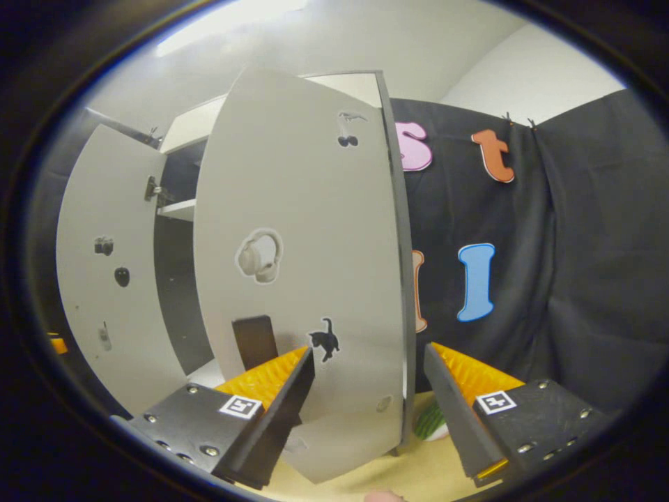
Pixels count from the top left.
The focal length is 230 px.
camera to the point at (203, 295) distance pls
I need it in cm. 18.6 cm
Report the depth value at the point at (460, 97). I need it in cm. 131.2 cm
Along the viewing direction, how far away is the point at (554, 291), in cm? 61.0 cm
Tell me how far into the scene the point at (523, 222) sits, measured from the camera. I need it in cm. 64.9 cm
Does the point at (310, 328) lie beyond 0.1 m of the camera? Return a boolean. true
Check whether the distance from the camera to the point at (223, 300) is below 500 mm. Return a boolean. true
